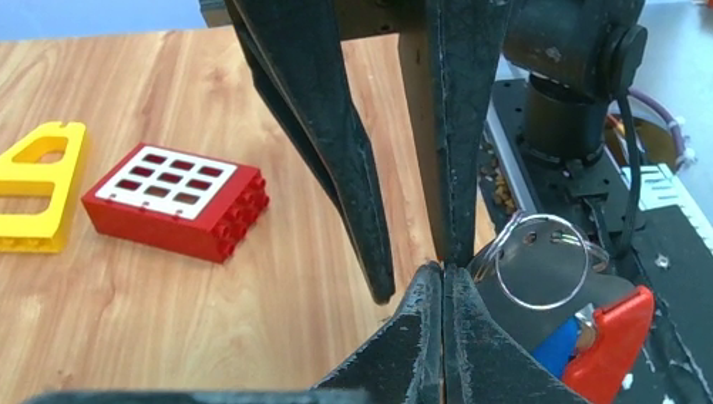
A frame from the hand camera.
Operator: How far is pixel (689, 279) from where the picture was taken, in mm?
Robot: 370 mm
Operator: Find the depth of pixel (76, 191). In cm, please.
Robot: 47 cm
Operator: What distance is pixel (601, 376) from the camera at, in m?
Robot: 0.18 m
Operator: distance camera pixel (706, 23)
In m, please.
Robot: 0.62 m
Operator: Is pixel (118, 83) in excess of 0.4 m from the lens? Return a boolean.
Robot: true
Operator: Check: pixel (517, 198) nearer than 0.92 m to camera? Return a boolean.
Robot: true
